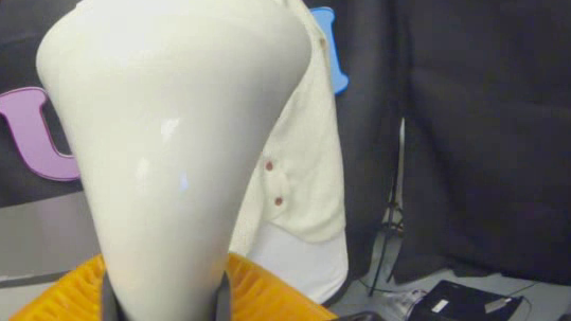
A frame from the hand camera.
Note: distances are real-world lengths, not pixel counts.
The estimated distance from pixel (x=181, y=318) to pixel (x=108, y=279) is 0.03m.
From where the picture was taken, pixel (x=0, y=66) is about 0.38m away.
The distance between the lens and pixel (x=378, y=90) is 0.73m.
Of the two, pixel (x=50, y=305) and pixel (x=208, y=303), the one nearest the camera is pixel (x=50, y=305).
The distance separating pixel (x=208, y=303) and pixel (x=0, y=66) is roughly 0.53m.
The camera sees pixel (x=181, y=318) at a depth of 0.10m.
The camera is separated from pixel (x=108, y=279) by 0.10m.
